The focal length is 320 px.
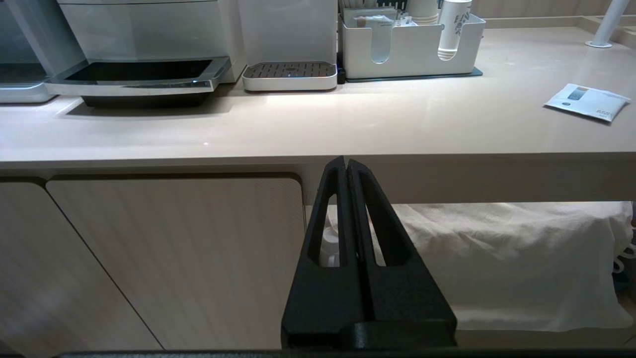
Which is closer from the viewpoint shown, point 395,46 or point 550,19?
point 395,46

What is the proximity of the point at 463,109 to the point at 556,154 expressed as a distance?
0.162 metres

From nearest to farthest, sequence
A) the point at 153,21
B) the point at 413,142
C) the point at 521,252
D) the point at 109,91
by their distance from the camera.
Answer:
the point at 413,142, the point at 109,91, the point at 153,21, the point at 521,252

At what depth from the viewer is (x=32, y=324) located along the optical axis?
794mm

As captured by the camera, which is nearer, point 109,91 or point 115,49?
point 109,91

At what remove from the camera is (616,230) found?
73.8cm

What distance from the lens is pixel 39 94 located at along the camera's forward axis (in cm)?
62.5

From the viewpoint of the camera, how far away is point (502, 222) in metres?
0.775

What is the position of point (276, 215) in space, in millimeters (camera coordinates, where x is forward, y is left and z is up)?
(534, 68, -54)

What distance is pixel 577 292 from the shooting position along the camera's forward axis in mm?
760

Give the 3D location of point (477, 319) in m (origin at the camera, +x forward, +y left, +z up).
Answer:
(0.786, -0.390, -0.334)

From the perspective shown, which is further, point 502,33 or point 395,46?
point 502,33

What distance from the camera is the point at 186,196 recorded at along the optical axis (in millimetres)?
504

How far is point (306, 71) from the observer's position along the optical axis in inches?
25.57

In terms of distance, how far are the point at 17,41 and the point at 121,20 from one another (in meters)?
0.295

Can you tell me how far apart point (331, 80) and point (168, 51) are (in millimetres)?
324

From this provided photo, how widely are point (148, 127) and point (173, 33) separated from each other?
0.198 m

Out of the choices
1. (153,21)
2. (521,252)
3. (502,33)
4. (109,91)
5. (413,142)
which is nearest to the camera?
(413,142)

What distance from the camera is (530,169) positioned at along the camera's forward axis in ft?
1.547

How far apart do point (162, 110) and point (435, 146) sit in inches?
18.97

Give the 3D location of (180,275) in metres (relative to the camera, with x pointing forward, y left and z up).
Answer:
(0.643, 0.273, -0.184)

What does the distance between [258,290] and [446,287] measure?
461mm

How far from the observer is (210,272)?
0.635 m
